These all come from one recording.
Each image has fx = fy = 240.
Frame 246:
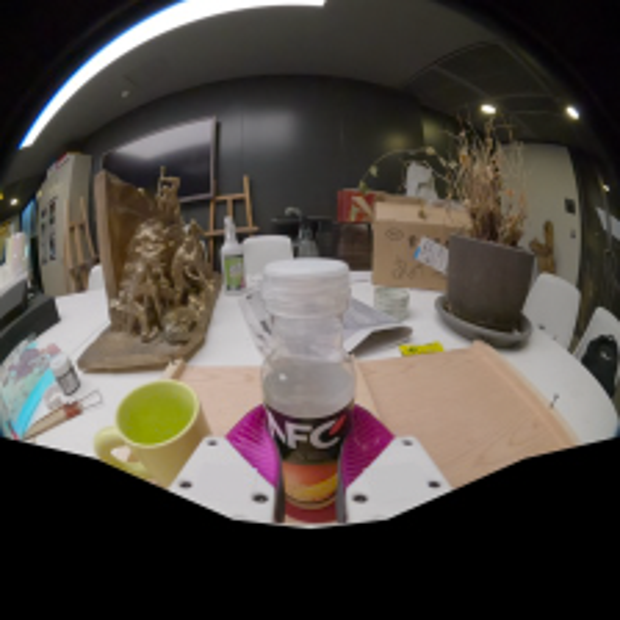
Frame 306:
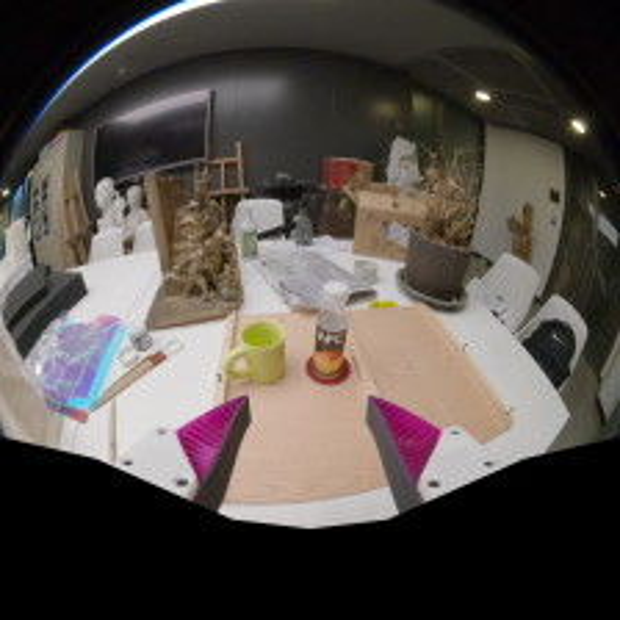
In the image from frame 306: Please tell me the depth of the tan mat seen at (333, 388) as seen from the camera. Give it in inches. It's about 17.1 inches away.
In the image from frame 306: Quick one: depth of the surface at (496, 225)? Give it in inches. It's 115.0 inches away.
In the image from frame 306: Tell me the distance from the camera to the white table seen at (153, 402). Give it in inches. About 14.3 inches from the camera.
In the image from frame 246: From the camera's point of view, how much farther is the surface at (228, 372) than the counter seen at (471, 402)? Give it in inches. That's about 3.6 inches.
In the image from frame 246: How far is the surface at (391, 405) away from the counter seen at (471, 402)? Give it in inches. That's roughly 4.7 inches.
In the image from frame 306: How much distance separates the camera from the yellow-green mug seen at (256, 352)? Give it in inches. Looks like 15.1 inches.
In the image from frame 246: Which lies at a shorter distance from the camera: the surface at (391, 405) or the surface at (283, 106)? It's the surface at (391, 405).
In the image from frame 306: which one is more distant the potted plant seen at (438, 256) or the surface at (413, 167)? The farther one is the surface at (413, 167).
